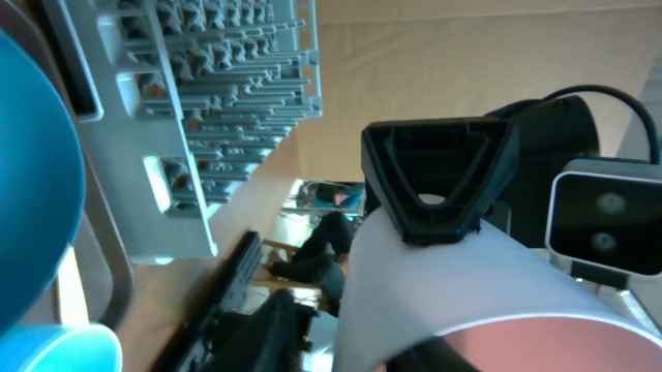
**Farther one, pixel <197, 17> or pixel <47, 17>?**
pixel <197, 17>

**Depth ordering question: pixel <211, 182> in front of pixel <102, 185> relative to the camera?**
no

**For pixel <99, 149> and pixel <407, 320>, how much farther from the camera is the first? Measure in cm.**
21.7 cm

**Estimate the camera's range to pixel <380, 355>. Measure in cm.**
6.5 cm

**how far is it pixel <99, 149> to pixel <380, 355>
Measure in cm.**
31.2 cm

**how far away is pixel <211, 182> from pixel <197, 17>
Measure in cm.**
20.8 cm

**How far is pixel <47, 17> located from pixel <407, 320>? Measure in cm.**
33.4 cm

